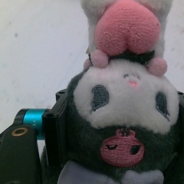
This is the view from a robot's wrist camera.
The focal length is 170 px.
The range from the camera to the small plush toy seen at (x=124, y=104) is 6 centimeters.
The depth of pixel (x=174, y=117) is 6 centimeters.
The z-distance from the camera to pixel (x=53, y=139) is 7 centimeters.
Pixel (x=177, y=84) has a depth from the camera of 20 centimeters.
